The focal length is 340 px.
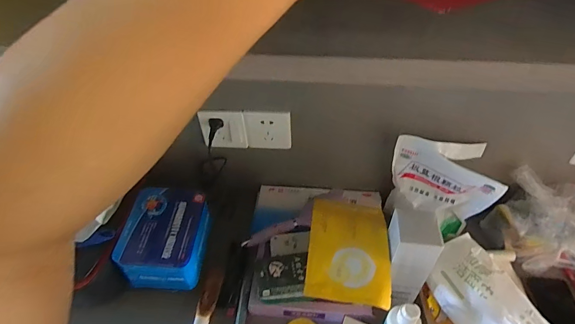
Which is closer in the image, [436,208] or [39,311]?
[39,311]

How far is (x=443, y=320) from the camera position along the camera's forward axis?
582 millimetres

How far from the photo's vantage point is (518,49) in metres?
0.21

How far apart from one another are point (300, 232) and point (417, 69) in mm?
503

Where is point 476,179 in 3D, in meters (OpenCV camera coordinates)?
(0.328, 0.031, 0.599)

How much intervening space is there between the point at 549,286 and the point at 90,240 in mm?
956

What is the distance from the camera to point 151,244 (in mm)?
565

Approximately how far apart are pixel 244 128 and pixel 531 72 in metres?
0.53

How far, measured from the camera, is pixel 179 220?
0.59 meters

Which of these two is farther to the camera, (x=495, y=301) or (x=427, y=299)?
(x=427, y=299)

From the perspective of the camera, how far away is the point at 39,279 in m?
0.19

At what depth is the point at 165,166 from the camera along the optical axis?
75.4cm

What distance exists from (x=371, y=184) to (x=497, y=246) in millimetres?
284

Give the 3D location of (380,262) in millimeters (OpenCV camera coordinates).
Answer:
(138, 150, 514)

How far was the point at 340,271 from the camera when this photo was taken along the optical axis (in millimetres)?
507

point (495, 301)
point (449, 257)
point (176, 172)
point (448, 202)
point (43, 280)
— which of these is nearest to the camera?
point (43, 280)

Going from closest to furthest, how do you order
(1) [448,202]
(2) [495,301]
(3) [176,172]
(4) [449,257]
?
1. (2) [495,301]
2. (4) [449,257]
3. (1) [448,202]
4. (3) [176,172]

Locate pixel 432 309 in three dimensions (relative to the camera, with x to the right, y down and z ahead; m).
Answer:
(0.250, 0.254, 0.593)

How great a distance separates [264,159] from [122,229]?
0.31 metres

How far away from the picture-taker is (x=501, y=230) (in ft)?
2.33

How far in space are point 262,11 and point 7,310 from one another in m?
0.20

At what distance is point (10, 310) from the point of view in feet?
0.60

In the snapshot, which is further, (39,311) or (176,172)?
(176,172)
